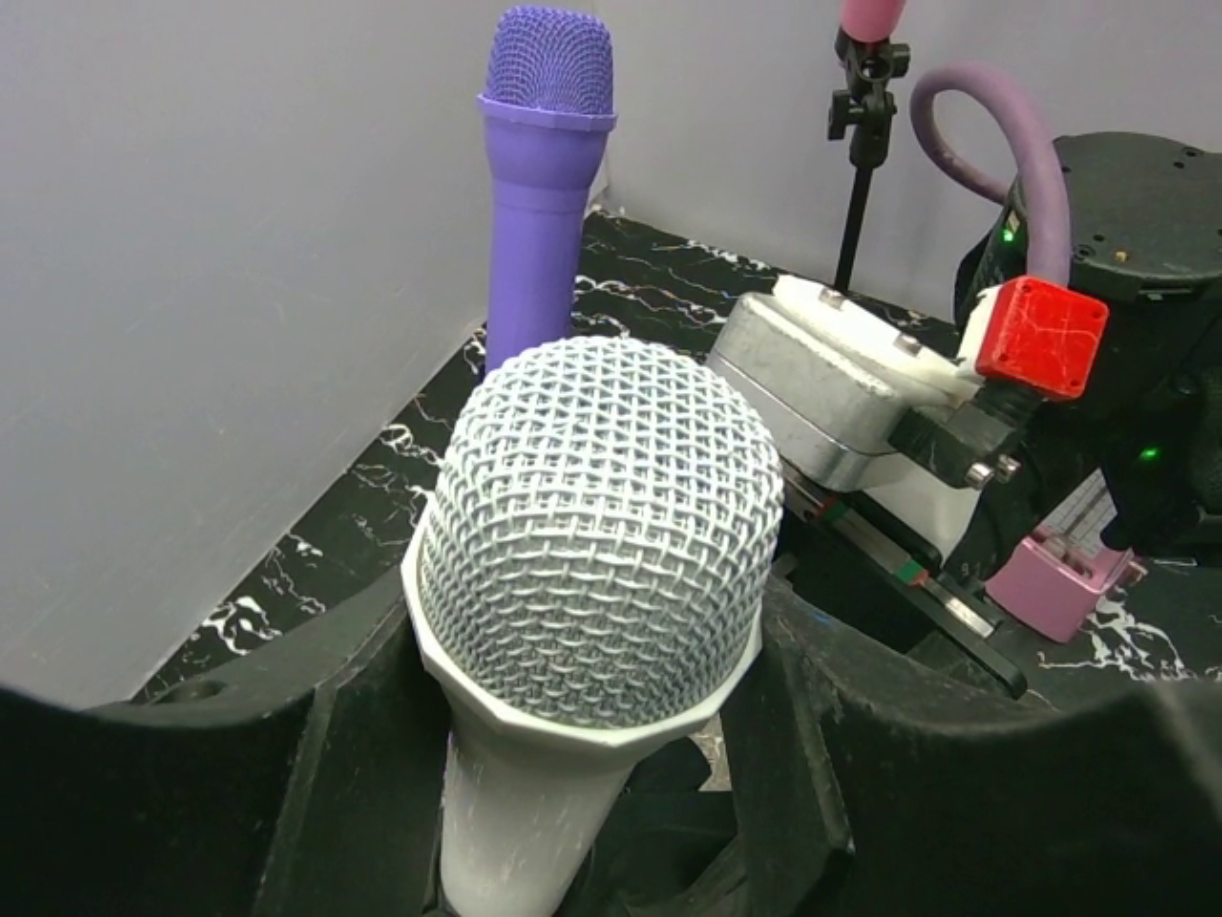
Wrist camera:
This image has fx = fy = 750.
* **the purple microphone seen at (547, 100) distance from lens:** 247 mm
